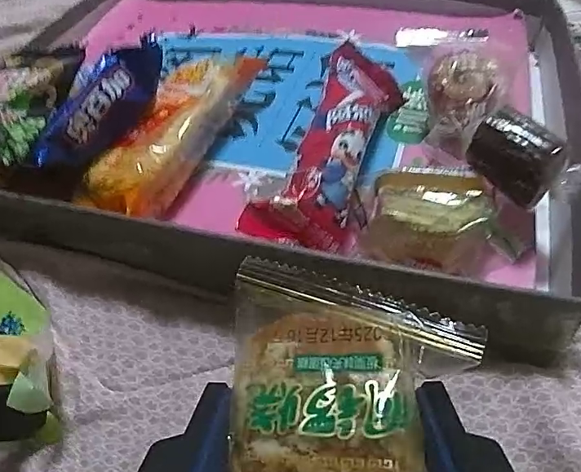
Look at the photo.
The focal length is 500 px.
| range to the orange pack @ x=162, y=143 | 18 centimeters |
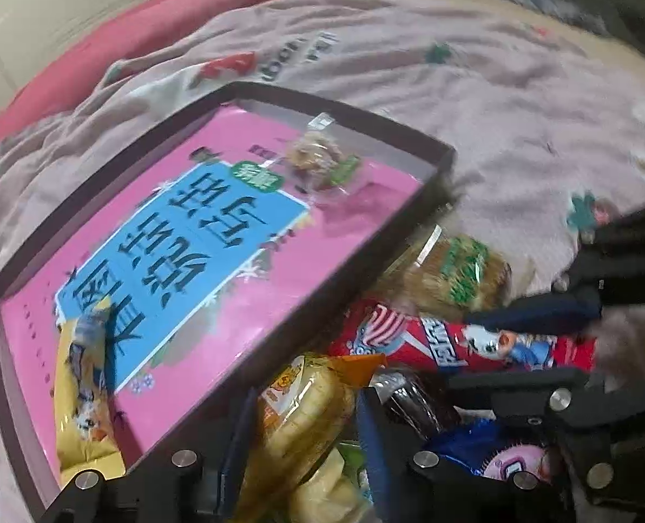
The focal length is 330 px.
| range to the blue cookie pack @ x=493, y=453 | 9 centimeters |
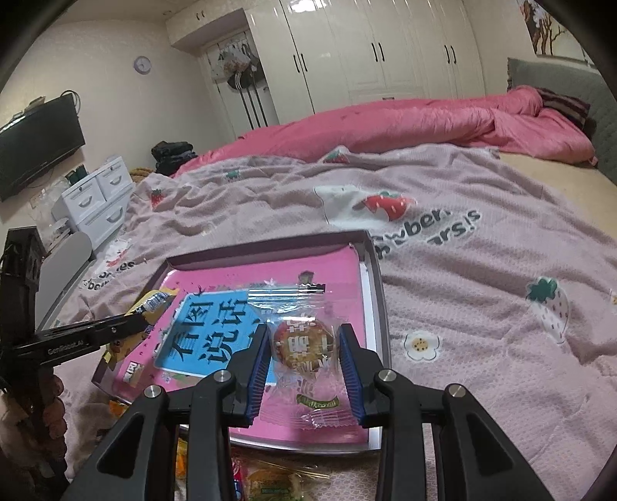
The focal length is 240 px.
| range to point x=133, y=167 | 151 centimeters |
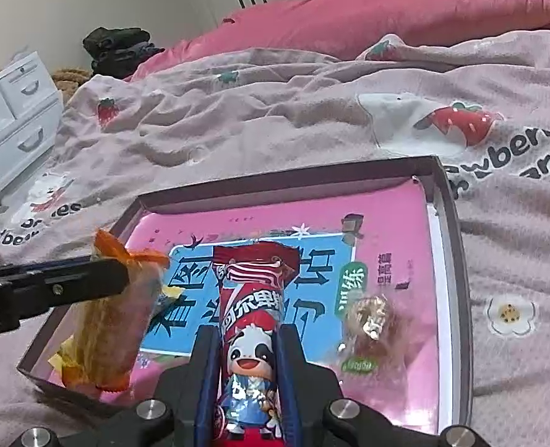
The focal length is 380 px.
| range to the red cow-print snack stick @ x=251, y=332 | 11 centimeters |
